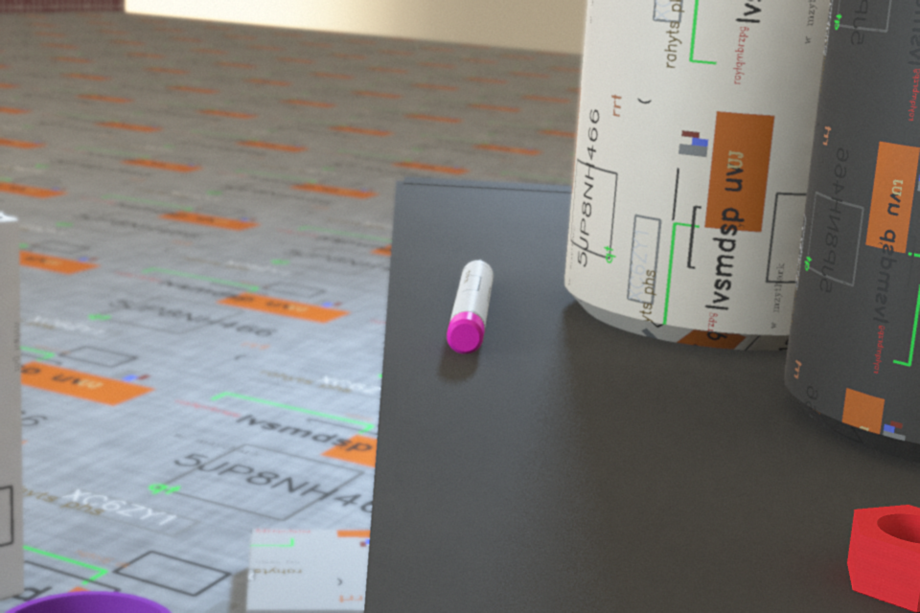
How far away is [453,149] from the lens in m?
2.483

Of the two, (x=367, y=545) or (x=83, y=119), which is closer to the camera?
(x=367, y=545)

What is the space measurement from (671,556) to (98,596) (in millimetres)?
334

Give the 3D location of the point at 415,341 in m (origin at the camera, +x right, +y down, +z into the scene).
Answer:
(-0.012, 0.009, 0.370)

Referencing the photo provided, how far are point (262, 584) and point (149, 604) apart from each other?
0.208 metres

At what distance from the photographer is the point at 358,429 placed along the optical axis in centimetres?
103.5

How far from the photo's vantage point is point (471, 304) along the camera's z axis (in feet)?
1.228

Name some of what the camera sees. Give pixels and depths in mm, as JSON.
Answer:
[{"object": "pen", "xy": [471, 308], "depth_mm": 369}]

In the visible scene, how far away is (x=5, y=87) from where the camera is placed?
2.975 meters

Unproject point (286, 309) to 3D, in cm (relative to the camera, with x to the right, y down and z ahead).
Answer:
(-16.4, 0.3, 135.3)

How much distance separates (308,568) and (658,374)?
0.432 m

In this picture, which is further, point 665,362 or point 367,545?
point 367,545

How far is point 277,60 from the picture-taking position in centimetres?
401.3

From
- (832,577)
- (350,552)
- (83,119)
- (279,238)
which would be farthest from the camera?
(83,119)

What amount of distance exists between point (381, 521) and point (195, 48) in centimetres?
415.7

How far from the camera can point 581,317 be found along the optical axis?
405 mm

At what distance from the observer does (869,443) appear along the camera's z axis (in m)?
0.307

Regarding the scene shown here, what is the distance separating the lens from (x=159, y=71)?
11.523 ft
